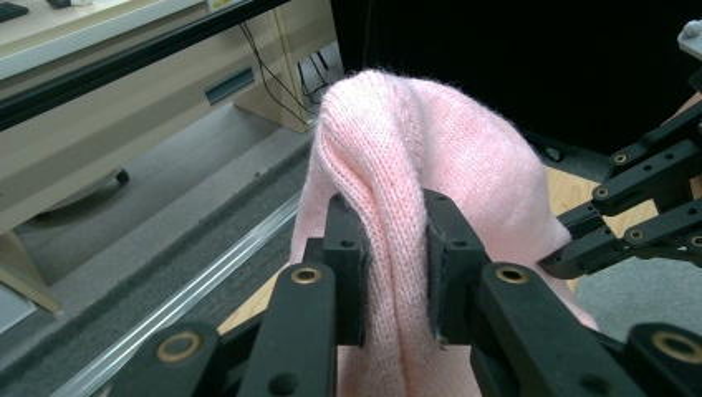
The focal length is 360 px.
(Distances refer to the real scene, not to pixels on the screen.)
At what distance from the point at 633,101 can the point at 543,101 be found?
0.822ft

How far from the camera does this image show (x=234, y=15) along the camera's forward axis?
883 millimetres

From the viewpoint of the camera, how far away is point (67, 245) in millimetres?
1365

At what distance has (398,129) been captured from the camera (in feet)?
0.32

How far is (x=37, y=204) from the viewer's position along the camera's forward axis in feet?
3.36

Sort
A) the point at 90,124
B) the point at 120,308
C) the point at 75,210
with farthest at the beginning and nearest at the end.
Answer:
the point at 75,210 > the point at 120,308 > the point at 90,124

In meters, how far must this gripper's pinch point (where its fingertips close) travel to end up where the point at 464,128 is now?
0.06

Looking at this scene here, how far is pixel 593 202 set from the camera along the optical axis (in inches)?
7.82

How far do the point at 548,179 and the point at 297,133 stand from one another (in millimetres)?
1339

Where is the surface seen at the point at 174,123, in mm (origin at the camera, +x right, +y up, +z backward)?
(-603, 256, -1227)

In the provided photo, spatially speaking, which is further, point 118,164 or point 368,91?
point 118,164

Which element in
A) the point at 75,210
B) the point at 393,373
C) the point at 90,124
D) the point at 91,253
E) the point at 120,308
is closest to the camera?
the point at 393,373

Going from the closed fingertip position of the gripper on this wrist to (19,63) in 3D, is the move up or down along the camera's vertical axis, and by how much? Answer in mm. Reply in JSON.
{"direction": "up", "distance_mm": 324}

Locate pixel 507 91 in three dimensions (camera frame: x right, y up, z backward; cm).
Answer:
(57.0, 38.3, -129.1)

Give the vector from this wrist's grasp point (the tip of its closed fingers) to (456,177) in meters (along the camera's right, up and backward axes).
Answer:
(0.029, 0.014, -0.022)

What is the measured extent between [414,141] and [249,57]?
1.39 metres

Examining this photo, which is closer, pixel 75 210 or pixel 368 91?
pixel 368 91

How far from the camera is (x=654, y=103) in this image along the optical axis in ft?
3.32

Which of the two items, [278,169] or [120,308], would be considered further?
[278,169]

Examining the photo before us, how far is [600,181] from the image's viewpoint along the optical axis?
1.22 m

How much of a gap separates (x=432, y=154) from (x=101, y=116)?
48.26 inches

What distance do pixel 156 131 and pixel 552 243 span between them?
1282mm

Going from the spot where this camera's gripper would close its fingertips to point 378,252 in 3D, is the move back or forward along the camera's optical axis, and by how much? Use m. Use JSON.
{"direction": "back", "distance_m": 0.023}

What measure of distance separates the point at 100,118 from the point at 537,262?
1.23 metres

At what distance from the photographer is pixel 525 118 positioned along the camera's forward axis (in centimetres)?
131.5

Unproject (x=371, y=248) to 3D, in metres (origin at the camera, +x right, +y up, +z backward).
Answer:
(0.005, -0.013, -0.090)

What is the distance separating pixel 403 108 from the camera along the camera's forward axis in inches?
4.15
